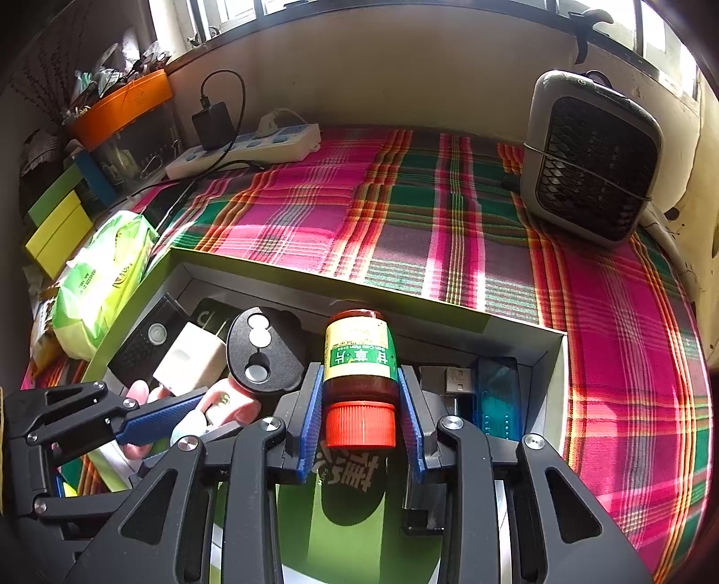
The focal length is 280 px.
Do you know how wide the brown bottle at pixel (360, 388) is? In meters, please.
Approximately 0.028 meters
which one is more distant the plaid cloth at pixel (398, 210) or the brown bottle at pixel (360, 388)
The plaid cloth
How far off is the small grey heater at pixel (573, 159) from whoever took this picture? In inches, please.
Approximately 5.3 inches
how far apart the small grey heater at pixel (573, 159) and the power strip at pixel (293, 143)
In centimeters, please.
Approximately 28.3 centimeters
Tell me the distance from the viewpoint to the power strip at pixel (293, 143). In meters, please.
Approximately 0.276 meters
